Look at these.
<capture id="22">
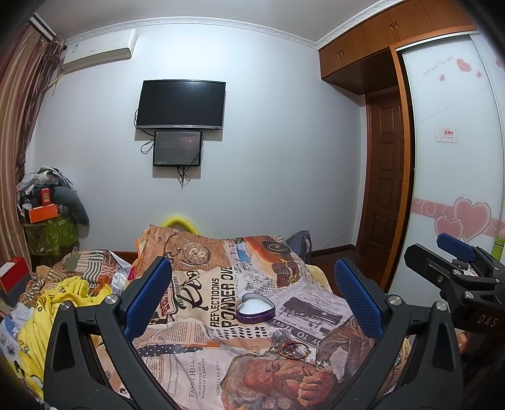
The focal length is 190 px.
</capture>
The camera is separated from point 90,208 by 130 cm.
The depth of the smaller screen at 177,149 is 143 cm.
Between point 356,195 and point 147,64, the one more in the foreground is point 147,64.
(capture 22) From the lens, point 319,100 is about 182 cm away.
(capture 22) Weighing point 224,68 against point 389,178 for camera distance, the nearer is point 224,68.
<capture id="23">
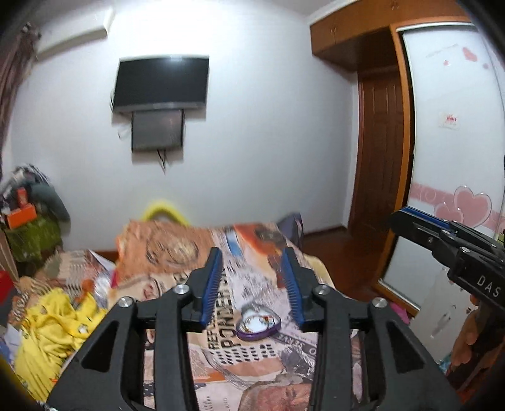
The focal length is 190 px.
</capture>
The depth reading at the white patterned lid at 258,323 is 39 cm.
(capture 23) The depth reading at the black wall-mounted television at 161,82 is 111 cm.
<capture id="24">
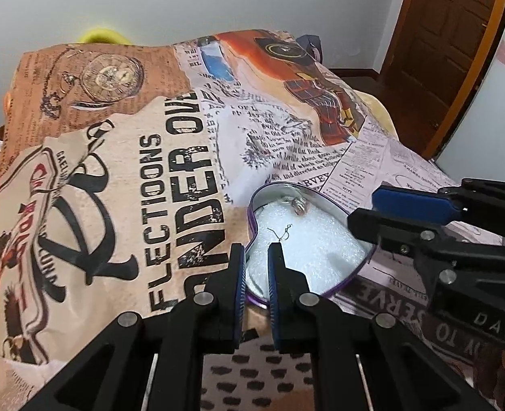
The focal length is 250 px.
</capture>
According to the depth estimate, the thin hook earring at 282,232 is 19 cm from the camera.
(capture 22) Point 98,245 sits 137 cm from the camera.
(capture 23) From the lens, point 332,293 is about 8 cm away.
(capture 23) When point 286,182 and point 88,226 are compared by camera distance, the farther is point 286,182.
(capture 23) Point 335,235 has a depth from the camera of 222 cm.
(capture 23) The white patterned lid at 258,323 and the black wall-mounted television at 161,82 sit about 154 cm from each other.
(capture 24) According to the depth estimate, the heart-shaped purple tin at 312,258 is 18 cm from the camera.
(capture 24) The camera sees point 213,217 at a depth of 20 cm.
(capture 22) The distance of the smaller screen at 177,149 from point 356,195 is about 209 cm.
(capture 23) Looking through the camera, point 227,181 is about 161 cm away.
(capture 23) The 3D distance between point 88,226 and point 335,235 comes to 262 cm.
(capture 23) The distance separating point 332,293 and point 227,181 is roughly 157 cm.
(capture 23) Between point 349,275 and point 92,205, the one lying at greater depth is point 349,275.
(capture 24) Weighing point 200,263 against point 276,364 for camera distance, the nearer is point 276,364.
